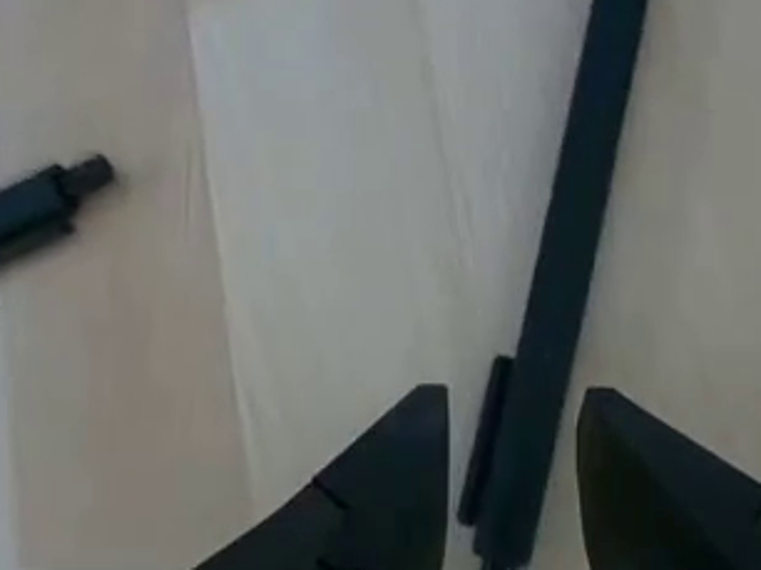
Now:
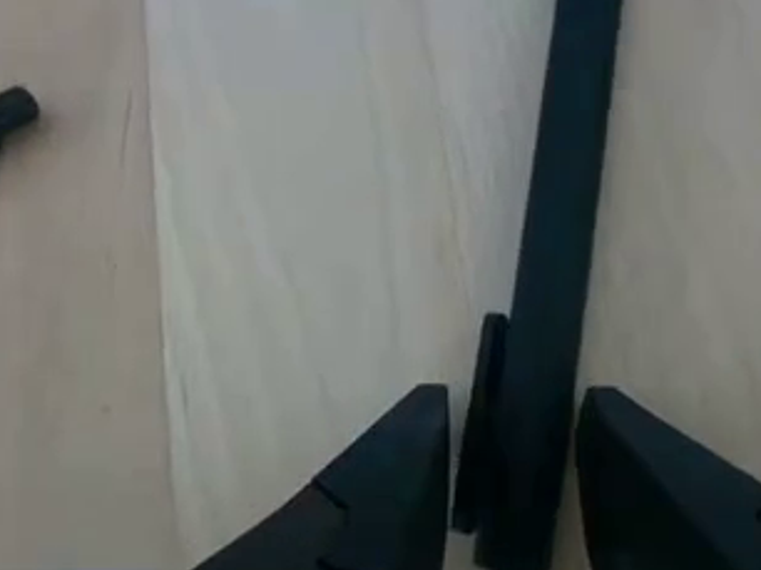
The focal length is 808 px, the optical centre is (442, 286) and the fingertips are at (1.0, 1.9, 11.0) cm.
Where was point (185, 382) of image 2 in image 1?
[251, 393]
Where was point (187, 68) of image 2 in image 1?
[234, 135]
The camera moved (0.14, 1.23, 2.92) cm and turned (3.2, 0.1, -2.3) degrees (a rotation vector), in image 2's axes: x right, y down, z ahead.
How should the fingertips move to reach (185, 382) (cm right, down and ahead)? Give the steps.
Match in image 1: (251, 393)
Lens distortion: small
Without the rotation = (251, 393) rotated by (-3.2, -0.1, 2.3) degrees = (243, 431)
Shift in x = 243 - 185 = 58 px
Pixels from centre = 243 - 442 = -199 px
Depth = (focal length · move right - pixels from centre · move ahead) / shift = (808 · 0.14 - (-199) · 2.92) / 58 = (113.12 - (-581.08)) / 58 = 694.2 / 58 = 12.0 cm
Right of the camera = (x - centre x) · depth / focal length = (185 - 442) · 12.0 / 808 = -3.8 cm
Down from the camera = (y - centre y) · depth / focal length = (382 - 286) · 12.0 / 808 = 1.4 cm
Offset = (right, down, depth) - fingertips = (-3.8, 1.4, 12.0) - (1.0, 1.9, 11.0) = (-4.8, -0.5, 1.0) cm
Between the fingers? maybe
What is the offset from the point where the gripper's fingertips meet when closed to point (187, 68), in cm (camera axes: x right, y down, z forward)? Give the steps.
Match in image 1: (234, 135)
Lens distortion: small
Without the rotation = (234, 135) rotated by (-3.2, -0.1, 2.3) degrees = (240, 173)
Shift in y = 173 - 68 = 105 px
Pixels from centre = 173 - 286 = -113 px
Depth = (focal length · move down - pixels from centre · move ahead) / shift = (808 · 1.23 - (-113) · 2.92) / 105 = (993.84 - (-329.96)) / 105 = 1323.8 / 105 = 12.6 cm
Right of the camera = (x - centre x) · depth / focal length = (187 - 442) · 12.6 / 808 = -4.0 cm
Down from the camera = (y - centre y) · depth / focal length = (68 - 286) · 12.6 / 808 = -3.4 cm
Offset = (right, down, depth) - fingertips = (-4.0, -3.4, 12.6) - (1.0, 1.9, 11.0) = (-5.0, -5.3, 1.6) cm
Between the fingers? no
